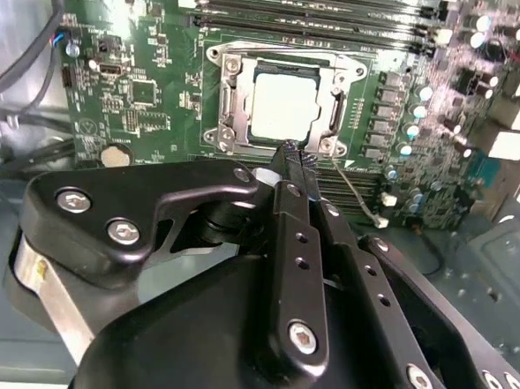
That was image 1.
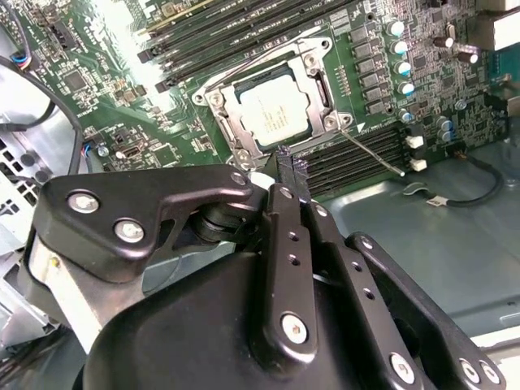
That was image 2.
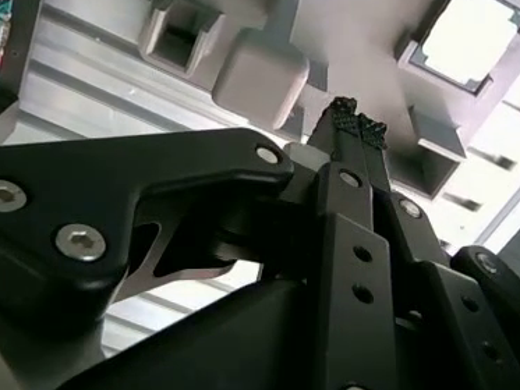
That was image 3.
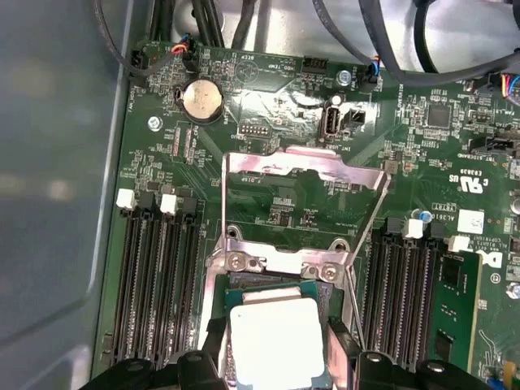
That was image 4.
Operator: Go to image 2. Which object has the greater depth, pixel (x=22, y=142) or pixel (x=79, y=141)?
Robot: Pixel (x=22, y=142).
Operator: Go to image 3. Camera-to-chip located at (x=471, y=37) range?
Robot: 301 mm.
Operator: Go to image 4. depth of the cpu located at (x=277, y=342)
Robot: 148 mm.
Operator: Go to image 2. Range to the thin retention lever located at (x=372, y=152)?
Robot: 249 mm.
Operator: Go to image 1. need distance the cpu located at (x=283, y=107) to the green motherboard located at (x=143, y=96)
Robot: 93 mm.
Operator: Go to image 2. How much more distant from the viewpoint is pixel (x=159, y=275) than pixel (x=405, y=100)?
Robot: 54 mm.
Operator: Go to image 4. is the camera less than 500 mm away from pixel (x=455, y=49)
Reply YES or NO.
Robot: YES.
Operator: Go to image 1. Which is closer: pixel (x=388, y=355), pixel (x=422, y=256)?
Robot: Pixel (x=388, y=355).
